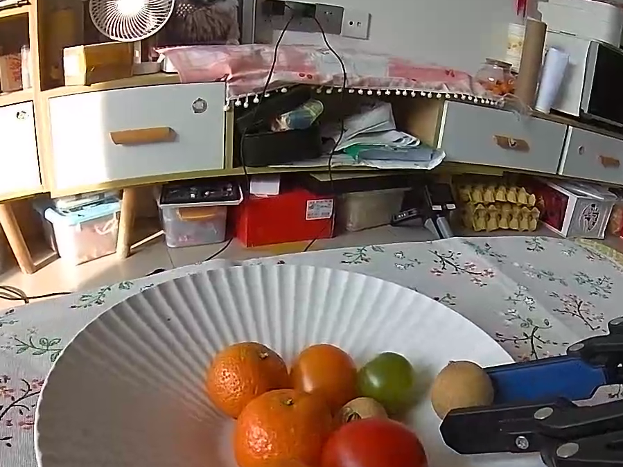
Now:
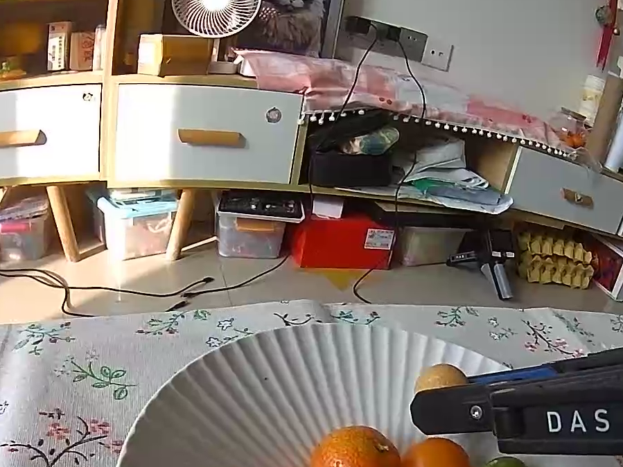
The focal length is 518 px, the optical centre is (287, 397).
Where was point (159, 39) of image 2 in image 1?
[81, 50]
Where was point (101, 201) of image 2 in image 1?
[48, 212]
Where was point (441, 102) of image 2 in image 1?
[362, 70]
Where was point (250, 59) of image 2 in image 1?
[171, 55]
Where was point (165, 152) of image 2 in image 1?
[101, 156]
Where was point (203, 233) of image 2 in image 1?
[151, 229]
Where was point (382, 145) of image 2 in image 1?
[307, 119]
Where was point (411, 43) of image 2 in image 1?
[328, 17]
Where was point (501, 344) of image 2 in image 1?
[407, 273]
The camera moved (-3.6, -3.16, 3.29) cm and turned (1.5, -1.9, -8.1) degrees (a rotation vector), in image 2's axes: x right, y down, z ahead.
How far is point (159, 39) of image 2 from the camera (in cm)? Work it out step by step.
Same point in image 1: (81, 50)
Lens distortion: too large to triangulate
Depth by eye ≈ 74.3 cm
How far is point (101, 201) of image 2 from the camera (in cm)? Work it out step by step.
Same point in image 1: (48, 212)
Lens distortion: too large to triangulate
Depth by eye ≈ 99.5 cm
